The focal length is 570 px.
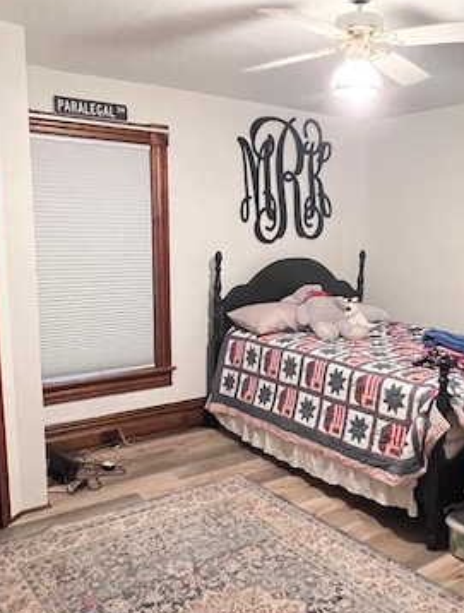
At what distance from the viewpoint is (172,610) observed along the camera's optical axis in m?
2.19

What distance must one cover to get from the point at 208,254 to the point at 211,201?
0.39m

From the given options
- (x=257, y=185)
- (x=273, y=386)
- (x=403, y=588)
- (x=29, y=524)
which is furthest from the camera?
(x=257, y=185)

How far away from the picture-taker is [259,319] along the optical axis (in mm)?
4111

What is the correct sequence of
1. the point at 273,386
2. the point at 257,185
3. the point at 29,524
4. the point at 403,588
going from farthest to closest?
the point at 257,185 > the point at 273,386 > the point at 29,524 > the point at 403,588

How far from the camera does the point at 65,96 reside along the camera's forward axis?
3.68 metres

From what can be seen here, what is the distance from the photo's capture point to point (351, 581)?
2.36m

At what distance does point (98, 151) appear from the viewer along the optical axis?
385 centimetres

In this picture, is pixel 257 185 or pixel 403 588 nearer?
pixel 403 588

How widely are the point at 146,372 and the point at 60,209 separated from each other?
124 cm

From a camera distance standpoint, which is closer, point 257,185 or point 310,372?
point 310,372

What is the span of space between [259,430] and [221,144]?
210 centimetres

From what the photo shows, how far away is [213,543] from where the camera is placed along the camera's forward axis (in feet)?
8.73

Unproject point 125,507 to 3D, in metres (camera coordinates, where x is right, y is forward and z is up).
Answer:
(-0.56, 3.05, -1.10)

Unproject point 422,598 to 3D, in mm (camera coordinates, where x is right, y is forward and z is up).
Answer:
(787, 2233, -1211)

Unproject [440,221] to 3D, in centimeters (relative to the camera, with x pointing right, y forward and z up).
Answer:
(165, 447, 63)

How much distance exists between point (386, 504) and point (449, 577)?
51cm

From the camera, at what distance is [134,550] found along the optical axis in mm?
2617

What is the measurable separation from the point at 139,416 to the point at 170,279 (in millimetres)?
1012

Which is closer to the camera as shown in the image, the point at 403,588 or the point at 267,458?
the point at 403,588

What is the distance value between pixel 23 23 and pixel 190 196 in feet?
5.30

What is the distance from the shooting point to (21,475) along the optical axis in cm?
300

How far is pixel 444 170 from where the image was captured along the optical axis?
14.5 ft
